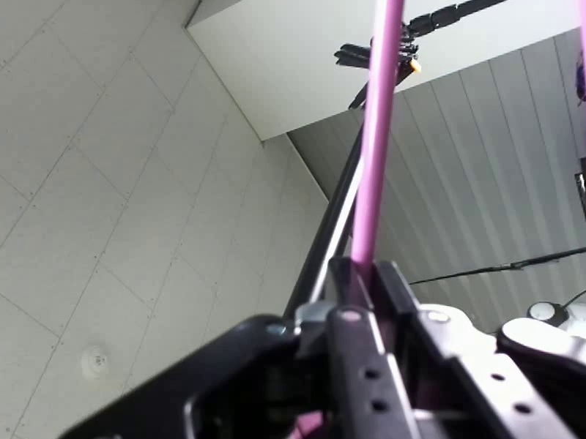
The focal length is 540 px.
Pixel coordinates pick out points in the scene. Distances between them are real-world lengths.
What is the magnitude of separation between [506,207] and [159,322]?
8.913 feet

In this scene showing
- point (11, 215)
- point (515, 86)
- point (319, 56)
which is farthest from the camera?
point (515, 86)

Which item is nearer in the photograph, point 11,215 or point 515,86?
point 11,215

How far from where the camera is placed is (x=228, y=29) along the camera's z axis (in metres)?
2.71

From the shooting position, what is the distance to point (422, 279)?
14.940ft

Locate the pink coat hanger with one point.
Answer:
(376, 134)

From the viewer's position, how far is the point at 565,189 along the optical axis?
3.61 m

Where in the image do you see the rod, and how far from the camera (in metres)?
(329, 238), 0.355 metres

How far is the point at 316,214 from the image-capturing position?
11.919 ft

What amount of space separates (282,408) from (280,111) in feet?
9.74

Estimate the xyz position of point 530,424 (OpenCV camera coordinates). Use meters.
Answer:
(0.037, 0.032, 0.086)

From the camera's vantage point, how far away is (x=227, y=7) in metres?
2.65

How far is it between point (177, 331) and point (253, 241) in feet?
2.70

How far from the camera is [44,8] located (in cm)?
187.9

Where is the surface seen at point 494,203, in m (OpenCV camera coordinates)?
(1.389, -0.106, 3.800)

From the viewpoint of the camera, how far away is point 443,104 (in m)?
3.30

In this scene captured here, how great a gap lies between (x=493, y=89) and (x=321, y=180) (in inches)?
48.15

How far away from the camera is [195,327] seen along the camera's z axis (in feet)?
7.17

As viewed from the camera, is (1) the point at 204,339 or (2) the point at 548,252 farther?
(2) the point at 548,252
